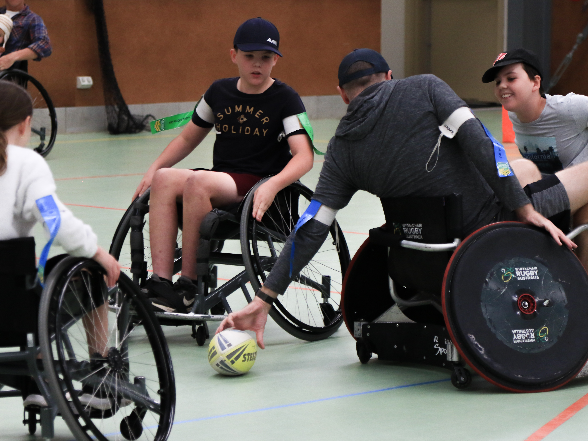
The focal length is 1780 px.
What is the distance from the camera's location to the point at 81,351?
3953 mm

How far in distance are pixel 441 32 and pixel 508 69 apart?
24.6 m

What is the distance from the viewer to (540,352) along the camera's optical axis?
462 cm

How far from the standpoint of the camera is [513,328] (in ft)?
15.1

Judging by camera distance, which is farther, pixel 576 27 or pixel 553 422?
pixel 576 27

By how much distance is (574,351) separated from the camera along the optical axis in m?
4.69

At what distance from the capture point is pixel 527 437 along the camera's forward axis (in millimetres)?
4010

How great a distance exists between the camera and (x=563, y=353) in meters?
4.66

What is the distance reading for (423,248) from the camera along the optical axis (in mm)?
4689

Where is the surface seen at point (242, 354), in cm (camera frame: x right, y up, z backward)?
(-14, -38, -500)

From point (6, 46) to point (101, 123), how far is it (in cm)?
640

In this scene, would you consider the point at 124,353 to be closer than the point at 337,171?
Yes

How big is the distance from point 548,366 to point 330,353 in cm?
112

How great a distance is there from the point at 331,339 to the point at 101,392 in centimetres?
229

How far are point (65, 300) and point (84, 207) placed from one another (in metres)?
7.18

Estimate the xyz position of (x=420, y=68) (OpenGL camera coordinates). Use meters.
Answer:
(2.13, 2.57, -30.10)

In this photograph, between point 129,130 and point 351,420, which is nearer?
point 351,420

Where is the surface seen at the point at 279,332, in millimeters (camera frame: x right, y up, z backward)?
(-49, -390, -6235)

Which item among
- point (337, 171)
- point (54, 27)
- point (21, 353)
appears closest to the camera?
point (21, 353)

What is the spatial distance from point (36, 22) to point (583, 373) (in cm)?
1053

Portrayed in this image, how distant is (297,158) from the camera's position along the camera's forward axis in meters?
5.92

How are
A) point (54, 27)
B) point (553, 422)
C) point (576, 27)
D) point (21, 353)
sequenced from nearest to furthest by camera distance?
point (21, 353) < point (553, 422) < point (54, 27) < point (576, 27)

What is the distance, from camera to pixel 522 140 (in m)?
6.11
